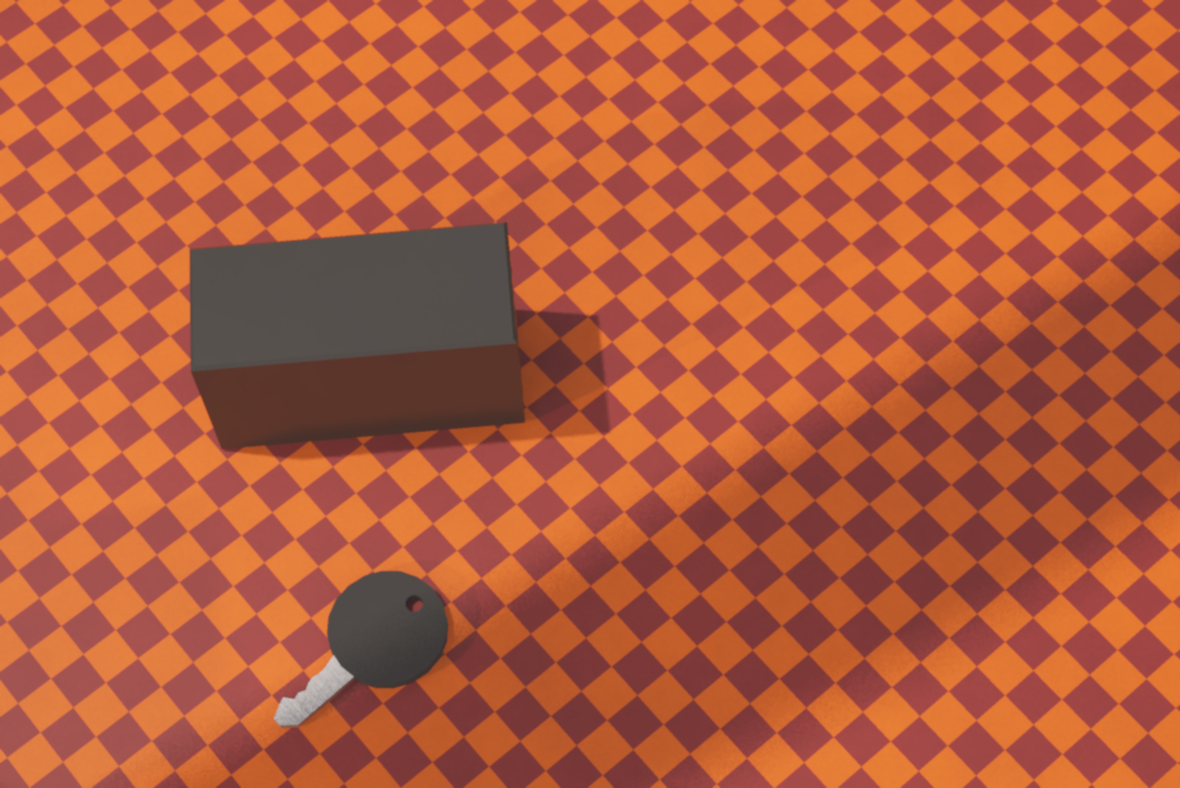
Q1. Taking depth into account, what's the distance between the box at 356,335 and the key at 374,641, in metres?
A1. Approximately 0.069 meters.

Q2. Taking depth into account, what's the distance between point 956,345 and point 322,304, in metres?
A2. Approximately 0.153 meters.

Q3. Taking depth into account, what's the distance between point 1152,374 and point 683,232, in metres?
A3. Approximately 0.118 meters.

Q4. Taking depth into account, what's the distance between point 480,328 and point 434,149, in metres?
A4. Approximately 0.086 meters.

Q5. Depth to the box at 356,335, please. (in metres)
A5. Approximately 0.487 meters.

Q6. What depth does the camera see point 434,149 at, in metres?
A6. Approximately 0.558 meters.

Q7. Tell me the distance between the camera and the key at 374,641. (in metres)
A7. Approximately 0.498 meters.

